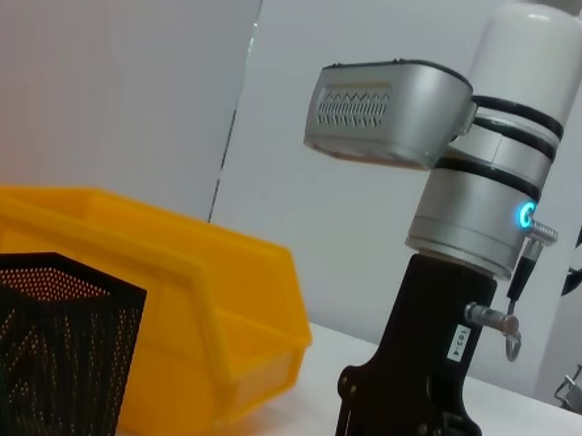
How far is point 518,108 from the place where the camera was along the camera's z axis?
39.1cm

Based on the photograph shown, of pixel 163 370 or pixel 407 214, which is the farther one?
pixel 407 214

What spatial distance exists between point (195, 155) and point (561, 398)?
1442 millimetres

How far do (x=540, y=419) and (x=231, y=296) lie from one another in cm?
33.3

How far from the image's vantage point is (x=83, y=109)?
2.218 ft

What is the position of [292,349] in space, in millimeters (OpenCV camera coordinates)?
(1, 92, 558)

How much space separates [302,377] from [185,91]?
32.6cm

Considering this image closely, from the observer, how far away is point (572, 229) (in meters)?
0.842

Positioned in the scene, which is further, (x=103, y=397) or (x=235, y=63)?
(x=235, y=63)

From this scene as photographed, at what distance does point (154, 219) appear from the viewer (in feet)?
2.032

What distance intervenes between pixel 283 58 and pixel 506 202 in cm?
57.8

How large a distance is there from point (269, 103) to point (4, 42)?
40.1cm

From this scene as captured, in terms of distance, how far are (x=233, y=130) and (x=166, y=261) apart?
49.0cm

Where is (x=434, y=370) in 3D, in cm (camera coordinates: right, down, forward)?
(6.8, 7.3, 38.1)

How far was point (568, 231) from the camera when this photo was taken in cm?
84.3

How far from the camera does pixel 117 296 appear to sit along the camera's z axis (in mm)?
393

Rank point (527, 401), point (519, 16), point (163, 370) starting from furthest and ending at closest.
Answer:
1. point (527, 401)
2. point (163, 370)
3. point (519, 16)

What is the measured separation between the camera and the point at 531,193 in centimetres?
39.2

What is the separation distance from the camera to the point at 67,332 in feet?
1.214

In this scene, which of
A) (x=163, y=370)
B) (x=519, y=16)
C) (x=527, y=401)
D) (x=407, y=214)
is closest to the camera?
(x=519, y=16)

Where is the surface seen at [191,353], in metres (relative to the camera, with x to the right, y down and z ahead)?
(-0.059, 0.081, 0.474)

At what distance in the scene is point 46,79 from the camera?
0.623 meters
